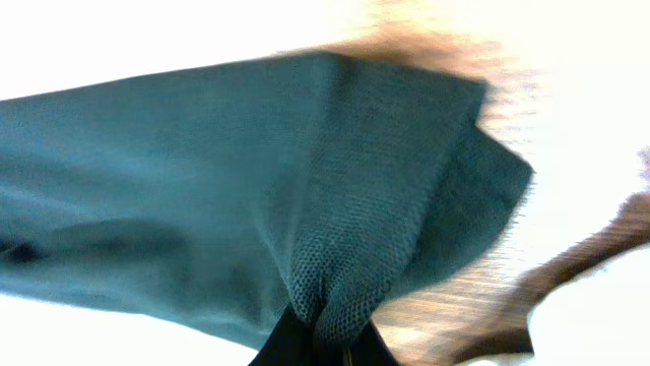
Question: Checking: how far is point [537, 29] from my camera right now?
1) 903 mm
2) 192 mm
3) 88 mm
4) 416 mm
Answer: 3) 88 mm

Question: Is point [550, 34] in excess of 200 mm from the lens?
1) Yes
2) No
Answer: 2) No

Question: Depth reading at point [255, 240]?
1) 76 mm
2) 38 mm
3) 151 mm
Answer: 3) 151 mm

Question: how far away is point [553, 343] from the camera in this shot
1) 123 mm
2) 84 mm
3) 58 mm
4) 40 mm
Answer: 1) 123 mm

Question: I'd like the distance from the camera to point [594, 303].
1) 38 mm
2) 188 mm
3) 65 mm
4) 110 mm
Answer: 4) 110 mm

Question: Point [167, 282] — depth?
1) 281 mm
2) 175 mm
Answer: 2) 175 mm

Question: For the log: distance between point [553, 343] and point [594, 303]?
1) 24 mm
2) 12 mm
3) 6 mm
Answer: 1) 24 mm

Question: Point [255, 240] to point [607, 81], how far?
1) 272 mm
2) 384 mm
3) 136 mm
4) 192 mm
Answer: 3) 136 mm

